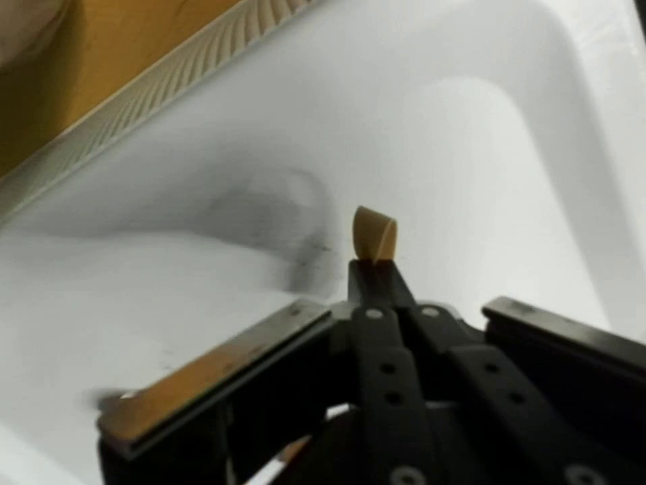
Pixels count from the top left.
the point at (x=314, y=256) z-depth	21 cm
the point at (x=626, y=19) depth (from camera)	17 cm
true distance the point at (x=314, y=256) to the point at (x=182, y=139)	7 cm
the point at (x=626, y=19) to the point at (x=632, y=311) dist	13 cm
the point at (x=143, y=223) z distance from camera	19 cm
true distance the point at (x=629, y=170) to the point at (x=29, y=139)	34 cm
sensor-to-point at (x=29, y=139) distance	33 cm
